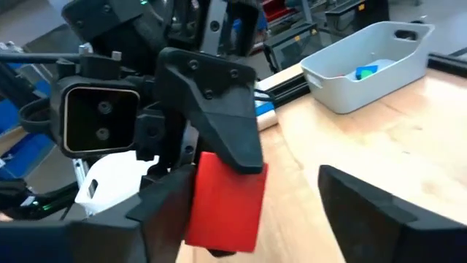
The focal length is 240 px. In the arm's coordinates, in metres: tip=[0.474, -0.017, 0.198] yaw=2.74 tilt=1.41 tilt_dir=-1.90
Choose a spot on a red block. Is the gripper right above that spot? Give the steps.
Red block: pixel (229, 192)
Going straight down, the gripper lands at: (258, 172)
Offset right in the image: about -0.012 m
Offset up in the image: about -0.014 m
Image right, in the arm's axes = (cos(yaw), sin(yaw)) = (cos(2.74), sin(2.74)) = (-0.920, 0.391)
Image up, in the arm's axes = (-sin(yaw), cos(yaw)) = (-0.391, -0.920)
Move = offset right * image right + offset up * image up = -0.012 * (-0.920, 0.391) + (-0.014) * (-0.391, -0.920) = (0.017, 0.008) m
Target = tip + move = (0.474, -0.017) + (0.017, 0.008) = (0.491, -0.009) m
Length of the move = sqrt(0.017^2 + 0.008^2) = 0.019 m
Lined up (within 0.02 m)? 0.019 < 0.02, so yes
